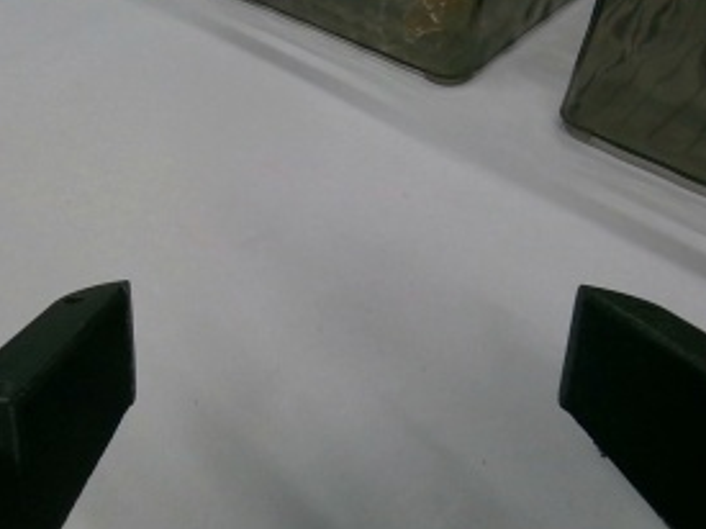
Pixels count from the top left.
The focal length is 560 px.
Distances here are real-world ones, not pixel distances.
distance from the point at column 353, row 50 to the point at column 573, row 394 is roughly 17.9 centimetres
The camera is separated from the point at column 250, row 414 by 13.5 centimetres.
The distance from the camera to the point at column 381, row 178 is 18.6 centimetres.
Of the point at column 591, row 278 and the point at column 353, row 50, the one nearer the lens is the point at column 591, row 278.
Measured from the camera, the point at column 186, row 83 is 22.6 centimetres away.
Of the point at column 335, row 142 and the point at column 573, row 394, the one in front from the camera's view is the point at column 573, row 394.
